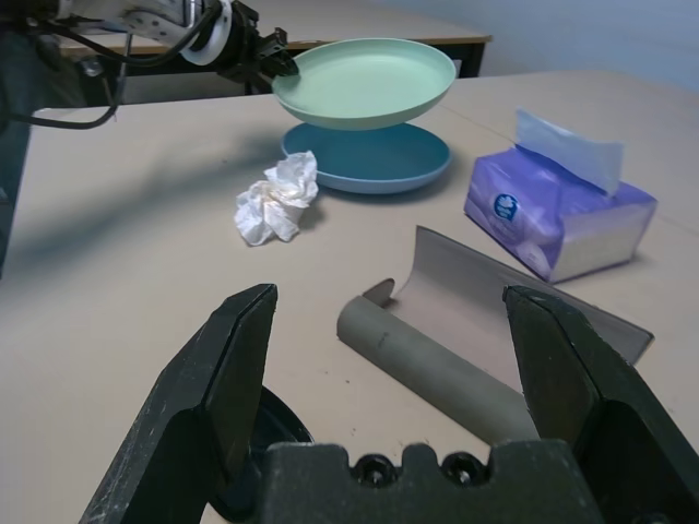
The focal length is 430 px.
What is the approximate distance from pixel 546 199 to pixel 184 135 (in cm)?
41.1

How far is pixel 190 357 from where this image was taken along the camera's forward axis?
0.085 m

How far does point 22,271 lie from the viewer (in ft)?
0.978

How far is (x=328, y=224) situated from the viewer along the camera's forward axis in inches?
15.04

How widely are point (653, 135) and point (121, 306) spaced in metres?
0.753

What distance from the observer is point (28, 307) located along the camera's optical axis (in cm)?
27.0

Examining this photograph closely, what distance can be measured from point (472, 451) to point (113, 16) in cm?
40.1

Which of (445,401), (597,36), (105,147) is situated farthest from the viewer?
(597,36)

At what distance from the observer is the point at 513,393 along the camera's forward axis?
21.5 cm

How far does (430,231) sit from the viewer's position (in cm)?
28.7

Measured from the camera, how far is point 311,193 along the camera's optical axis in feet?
1.208

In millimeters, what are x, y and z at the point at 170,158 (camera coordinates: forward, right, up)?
(464, -190, 108)

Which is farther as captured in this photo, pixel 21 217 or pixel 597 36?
pixel 597 36

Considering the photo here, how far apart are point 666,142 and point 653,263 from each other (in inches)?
14.97

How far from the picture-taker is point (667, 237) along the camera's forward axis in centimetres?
40.7

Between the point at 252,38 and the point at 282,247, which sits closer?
the point at 282,247

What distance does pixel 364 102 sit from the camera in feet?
1.530

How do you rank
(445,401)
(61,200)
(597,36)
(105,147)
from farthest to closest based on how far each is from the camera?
(597,36) → (105,147) → (61,200) → (445,401)

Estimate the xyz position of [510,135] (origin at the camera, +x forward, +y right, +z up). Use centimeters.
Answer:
(60.8, 23.2, 17.3)

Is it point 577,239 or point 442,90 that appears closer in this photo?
point 577,239

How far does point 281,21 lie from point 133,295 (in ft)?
4.106

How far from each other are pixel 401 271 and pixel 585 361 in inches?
9.86

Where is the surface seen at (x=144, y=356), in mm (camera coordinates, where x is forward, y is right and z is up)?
(248, -117, -57)
